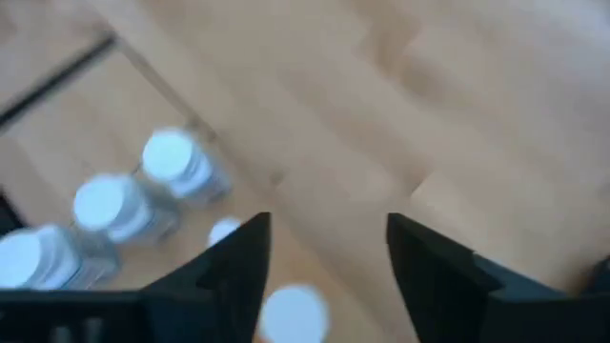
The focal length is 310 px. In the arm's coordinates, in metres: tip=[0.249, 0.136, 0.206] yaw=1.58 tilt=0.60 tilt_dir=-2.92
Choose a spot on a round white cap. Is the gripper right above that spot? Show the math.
Round white cap: pixel (227, 222)
Going straight down, the gripper lands at: (344, 236)
Error right in the picture ≈ -0.089 m
Error up in the picture ≈ 0.009 m
Picture right, in the arm's axes = (cos(yaw), sin(yaw)) = (cos(1.58), sin(1.58)) = (-0.009, 1.000)
Picture up, in the arm's axes = (-sin(yaw), cos(yaw)) = (-1.000, -0.009)
Move = error right × picture right + error up × picture up = -0.089 × (-0.009, 1.000) + 0.009 × (-1.000, -0.009) = (-0.008, -0.089) m
Goal = tip + move = (0.249, 0.136) + (-0.008, -0.089) = (0.241, 0.047) m
Length of the move = √((-0.008)² + (-0.089)²) = 0.089 m
Lined up (within 0.02 m)? 0.089 ≥ 0.02, so no
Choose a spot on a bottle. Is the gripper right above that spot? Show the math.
Bottle: pixel (119, 209)
Going straight down, the gripper lands at: (344, 236)
Error right in the picture ≈ -0.161 m
Error up in the picture ≈ 0.016 m
Picture right, in the arm's axes = (cos(yaw), sin(yaw)) = (cos(1.58), sin(1.58)) = (-0.009, 1.000)
Picture up, in the arm's axes = (-sin(yaw), cos(yaw)) = (-1.000, -0.009)
Move = error right × picture right + error up × picture up = -0.161 × (-0.009, 1.000) + 0.016 × (-1.000, -0.009) = (-0.015, -0.161) m
Goal = tip + move = (0.249, 0.136) + (-0.015, -0.161) = (0.234, -0.025) m
Length of the move = √((-0.015)² + (-0.161)²) = 0.162 m
Lined up (within 0.02 m)? 0.162 ≥ 0.02, so no
